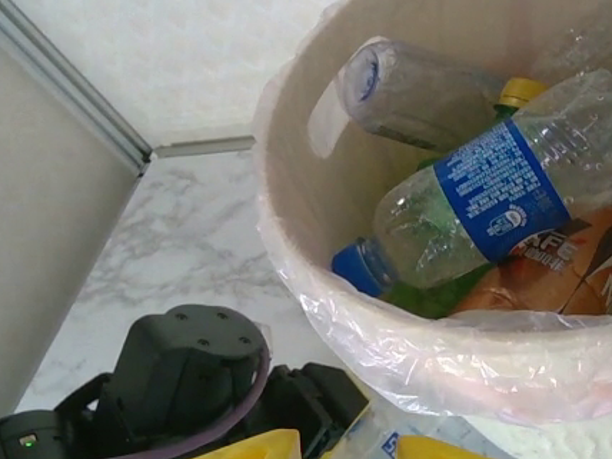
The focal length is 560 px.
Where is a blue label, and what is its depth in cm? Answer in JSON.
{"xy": [504, 198], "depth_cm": 24.3}
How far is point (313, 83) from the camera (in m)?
0.314
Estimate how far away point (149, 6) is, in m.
0.667
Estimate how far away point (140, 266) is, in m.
0.746
